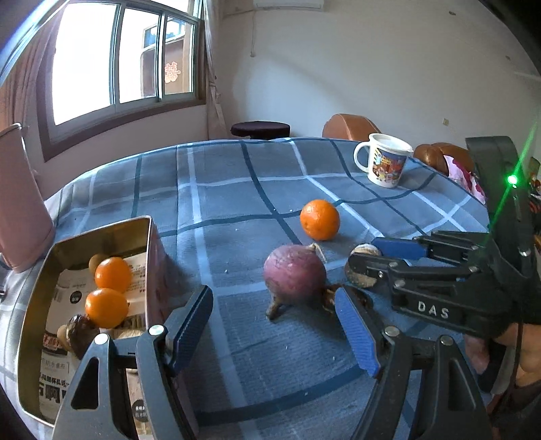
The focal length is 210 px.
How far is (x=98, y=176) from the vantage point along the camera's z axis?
0.930 ft

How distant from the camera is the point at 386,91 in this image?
172.7 cm

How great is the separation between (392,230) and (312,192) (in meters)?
0.142

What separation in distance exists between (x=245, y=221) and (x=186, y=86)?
2293 mm

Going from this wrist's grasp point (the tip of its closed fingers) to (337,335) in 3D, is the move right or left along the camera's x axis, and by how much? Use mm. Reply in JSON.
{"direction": "right", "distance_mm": 52}

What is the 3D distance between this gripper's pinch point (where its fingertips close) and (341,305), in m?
0.046

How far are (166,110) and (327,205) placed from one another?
5.907 ft

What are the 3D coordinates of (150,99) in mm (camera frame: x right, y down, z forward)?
(-985, -1087, 1204)

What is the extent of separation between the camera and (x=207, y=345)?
0.134 m

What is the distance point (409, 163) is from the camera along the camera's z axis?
0.412 metres

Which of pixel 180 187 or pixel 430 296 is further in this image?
pixel 180 187

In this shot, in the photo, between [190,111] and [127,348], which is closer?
[127,348]

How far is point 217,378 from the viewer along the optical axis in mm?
114

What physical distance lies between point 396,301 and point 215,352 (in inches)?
4.96

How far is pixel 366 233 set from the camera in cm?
24.9

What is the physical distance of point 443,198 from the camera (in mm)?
316

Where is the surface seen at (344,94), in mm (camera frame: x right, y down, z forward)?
(827, -1590, 1900)

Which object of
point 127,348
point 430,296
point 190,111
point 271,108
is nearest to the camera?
point 127,348

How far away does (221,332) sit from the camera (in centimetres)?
14.4

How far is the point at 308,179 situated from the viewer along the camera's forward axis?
1.234 feet

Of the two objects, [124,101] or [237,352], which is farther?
[124,101]

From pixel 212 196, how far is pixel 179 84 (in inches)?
84.26

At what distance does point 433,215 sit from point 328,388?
35.3 centimetres

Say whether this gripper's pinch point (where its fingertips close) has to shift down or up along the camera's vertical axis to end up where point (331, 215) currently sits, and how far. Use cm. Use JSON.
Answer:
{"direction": "up", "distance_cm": 5.4}

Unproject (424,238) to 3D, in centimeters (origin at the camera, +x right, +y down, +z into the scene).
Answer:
(14.0, 0.5, 15.5)

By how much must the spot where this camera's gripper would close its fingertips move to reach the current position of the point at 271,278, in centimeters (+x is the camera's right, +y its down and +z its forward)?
(-0.1, -0.2, 2.0)

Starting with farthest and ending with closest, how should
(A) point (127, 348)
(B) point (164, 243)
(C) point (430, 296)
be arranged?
1. (B) point (164, 243)
2. (C) point (430, 296)
3. (A) point (127, 348)
